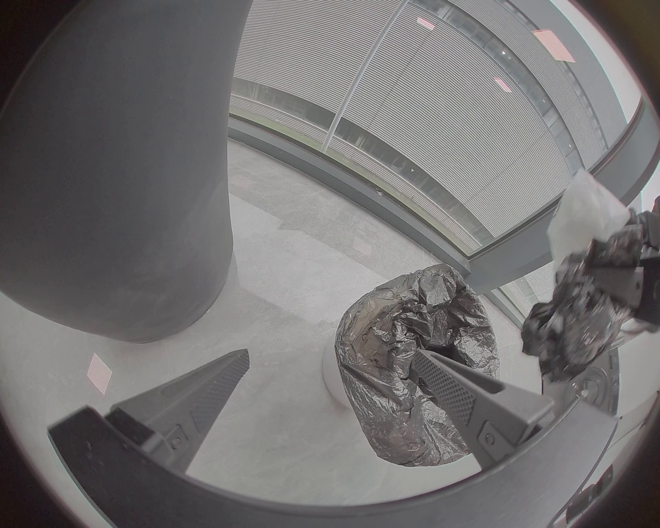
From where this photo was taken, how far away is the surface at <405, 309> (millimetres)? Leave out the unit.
151
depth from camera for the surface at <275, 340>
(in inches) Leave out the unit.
12.4
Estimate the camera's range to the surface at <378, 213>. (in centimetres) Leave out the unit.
59.8
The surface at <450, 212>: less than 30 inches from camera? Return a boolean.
true
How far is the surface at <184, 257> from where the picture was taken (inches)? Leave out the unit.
5.2
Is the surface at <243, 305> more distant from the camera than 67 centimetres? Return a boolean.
false
